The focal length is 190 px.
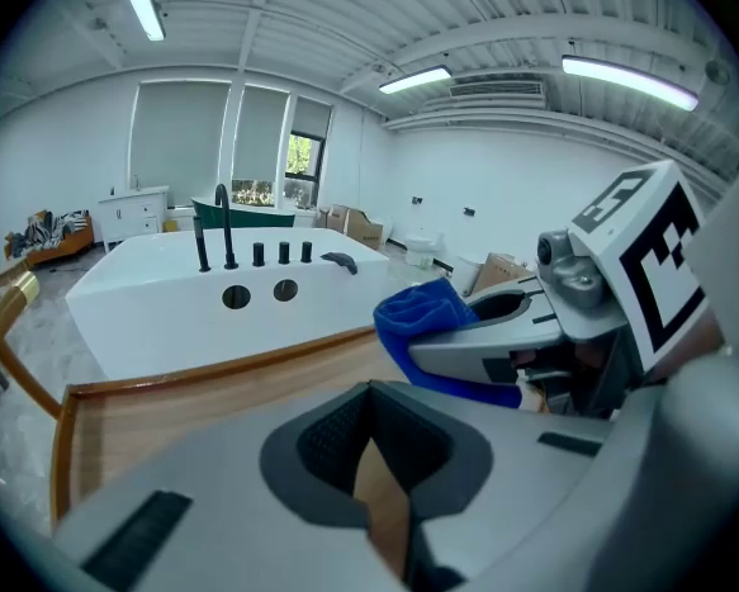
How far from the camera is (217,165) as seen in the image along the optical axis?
2238mm

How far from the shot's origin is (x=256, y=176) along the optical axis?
275.1 cm

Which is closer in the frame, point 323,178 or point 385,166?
point 323,178

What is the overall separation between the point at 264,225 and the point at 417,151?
10.918ft

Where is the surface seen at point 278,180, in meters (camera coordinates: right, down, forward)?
(-1.664, -2.098, 2.968)

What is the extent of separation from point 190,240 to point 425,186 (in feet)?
12.371

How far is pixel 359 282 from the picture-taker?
1014mm

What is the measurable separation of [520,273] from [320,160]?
389.4cm

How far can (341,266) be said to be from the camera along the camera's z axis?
0.896 m

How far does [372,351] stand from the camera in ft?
0.929

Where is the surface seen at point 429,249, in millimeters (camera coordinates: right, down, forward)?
(992, -777, 3063)

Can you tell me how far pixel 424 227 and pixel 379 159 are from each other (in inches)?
76.84

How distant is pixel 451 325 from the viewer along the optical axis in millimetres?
129

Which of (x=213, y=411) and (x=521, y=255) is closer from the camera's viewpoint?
(x=213, y=411)

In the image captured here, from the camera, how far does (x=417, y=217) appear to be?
11.920ft

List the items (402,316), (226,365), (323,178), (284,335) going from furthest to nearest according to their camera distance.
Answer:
1. (323,178)
2. (284,335)
3. (226,365)
4. (402,316)

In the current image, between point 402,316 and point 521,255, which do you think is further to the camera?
point 521,255

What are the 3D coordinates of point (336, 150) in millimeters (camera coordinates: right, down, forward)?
(-643, -2862, 3174)

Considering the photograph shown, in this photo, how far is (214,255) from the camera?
667 millimetres

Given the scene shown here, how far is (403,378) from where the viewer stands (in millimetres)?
252

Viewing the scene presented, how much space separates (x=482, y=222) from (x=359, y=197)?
2.636m

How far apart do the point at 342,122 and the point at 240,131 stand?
6.251 ft

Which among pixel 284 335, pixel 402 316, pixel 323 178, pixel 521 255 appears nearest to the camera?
pixel 402 316
